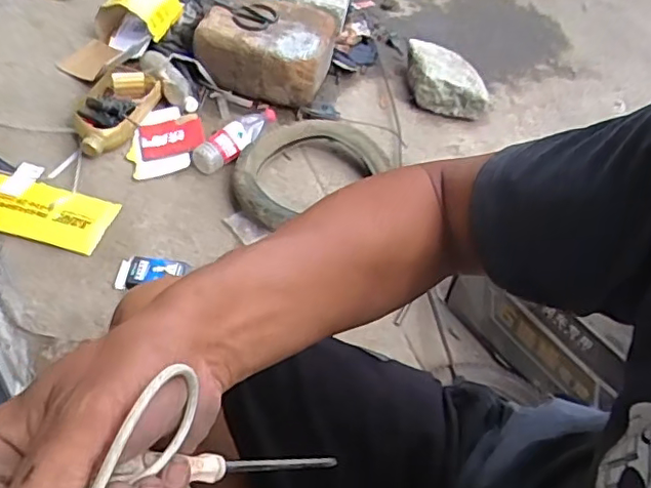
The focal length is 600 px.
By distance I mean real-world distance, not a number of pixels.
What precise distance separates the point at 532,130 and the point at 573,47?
10.57 inches

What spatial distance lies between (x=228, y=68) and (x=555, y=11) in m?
0.909

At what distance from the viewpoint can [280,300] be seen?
0.345 meters

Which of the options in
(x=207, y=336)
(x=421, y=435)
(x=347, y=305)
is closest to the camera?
(x=207, y=336)

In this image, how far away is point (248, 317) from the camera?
32.7 centimetres

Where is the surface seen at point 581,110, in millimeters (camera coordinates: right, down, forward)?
(648, -338, 1519)

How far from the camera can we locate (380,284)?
40.2 centimetres

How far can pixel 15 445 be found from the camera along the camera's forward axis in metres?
0.247

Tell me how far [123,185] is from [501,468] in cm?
104.5

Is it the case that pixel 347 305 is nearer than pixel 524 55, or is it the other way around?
pixel 347 305

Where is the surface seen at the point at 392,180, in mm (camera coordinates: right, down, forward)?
(49, -47, 444)

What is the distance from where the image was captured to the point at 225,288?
0.328 m

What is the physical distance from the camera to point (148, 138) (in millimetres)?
1382

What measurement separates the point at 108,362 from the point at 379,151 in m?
1.142

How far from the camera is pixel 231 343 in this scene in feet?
1.042

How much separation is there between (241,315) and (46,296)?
3.031 feet

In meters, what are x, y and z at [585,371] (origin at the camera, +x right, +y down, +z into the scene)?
(0.384, 0.189, 0.887)

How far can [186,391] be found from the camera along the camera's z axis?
0.275 metres

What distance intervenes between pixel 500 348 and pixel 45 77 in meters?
1.232

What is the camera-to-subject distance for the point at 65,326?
3.585ft

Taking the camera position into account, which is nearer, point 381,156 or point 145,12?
point 381,156

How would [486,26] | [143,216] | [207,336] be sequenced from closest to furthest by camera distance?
[207,336] → [143,216] → [486,26]

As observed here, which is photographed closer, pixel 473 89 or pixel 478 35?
pixel 473 89
